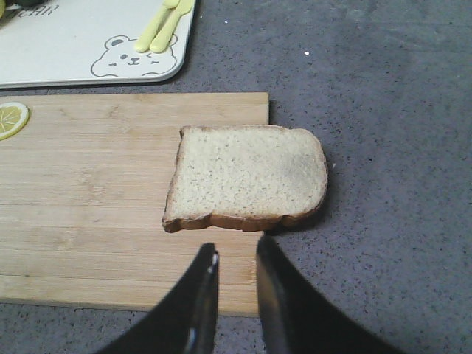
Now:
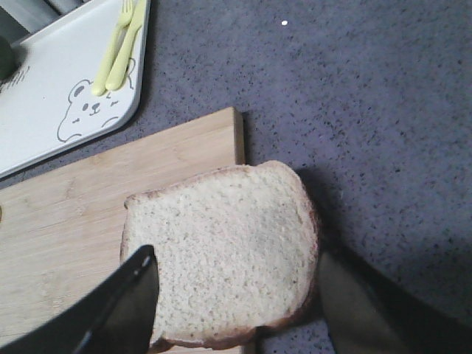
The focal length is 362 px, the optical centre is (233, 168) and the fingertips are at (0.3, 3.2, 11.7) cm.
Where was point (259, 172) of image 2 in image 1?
[292, 133]
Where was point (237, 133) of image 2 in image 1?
[268, 111]
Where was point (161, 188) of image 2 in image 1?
[214, 126]
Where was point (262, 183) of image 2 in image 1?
[293, 140]
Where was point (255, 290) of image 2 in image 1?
[283, 196]
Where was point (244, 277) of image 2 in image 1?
[276, 189]
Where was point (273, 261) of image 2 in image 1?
[297, 183]
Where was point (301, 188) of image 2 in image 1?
[320, 148]
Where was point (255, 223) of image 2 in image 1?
[286, 161]
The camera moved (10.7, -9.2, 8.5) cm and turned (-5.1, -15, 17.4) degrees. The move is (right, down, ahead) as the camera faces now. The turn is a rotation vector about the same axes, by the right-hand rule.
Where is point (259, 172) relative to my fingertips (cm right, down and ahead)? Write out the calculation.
In image 1: (292, 133)
Lens distortion: small
Corrected for the turn = (292, 133) rotated by (5.1, 15, -17.4) degrees = (376, 63)
Parallax in x = 376 − 259 = 117 px
Pixels from centre = 376 − 233 = 143 px
Depth = (focal length × move right − pixels from centre × move ahead) ÷ parallax = (362 × 10.7 − 143 × 8.5) ÷ 117 = (3873.4 − 1215.5) ÷ 117 = 2657.9 ÷ 117 = 22.7 cm
Right of the camera = (x − centre x) × depth ÷ focal length = (259 − 233) × 22.7 ÷ 362 = 1.6 cm
Down from the camera = (y − centre y) × depth ÷ focal length = (172 − 168) × 22.7 ÷ 362 = 0.3 cm
Offset = (right, down, depth) − fingertips = (1.6, 0.3, 22.7) − (0.3, 3.2, 11.7) = (1.3, -2.9, 11.0) cm
If I closed now, would that point be between the fingertips? no
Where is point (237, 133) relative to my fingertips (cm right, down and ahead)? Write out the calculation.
In image 1: (268, 111)
Lens distortion: small
Corrected for the turn = (268, 111) rotated by (5.1, 15, -17.4) degrees = (343, 50)
Parallax in x = 343 − 237 = 106 px
Pixels from centre = 343 − 233 = 110 px
Depth = (focal length × move right − pixels from centre × move ahead) ÷ parallax = (362 × 10.7 − 110 × 8.5) ÷ 106 = (3873.4 − 935) ÷ 106 = 2938.4 ÷ 106 = 27.7 cm
Right of the camera = (x − centre x) × depth ÷ focal length = (237 − 233) × 27.7 ÷ 362 = 0.3 cm
Down from the camera = (y − centre y) × depth ÷ focal length = (133 − 168) × 27.7 ÷ 362 = -2.7 cm
Offset = (right, down, depth) − fingertips = (0.3, -2.7, 27.7) − (0.3, 3.2, 11.7) = (0.0, -5.9, 16.0) cm
If I closed now, would that point be between the fingertips? no
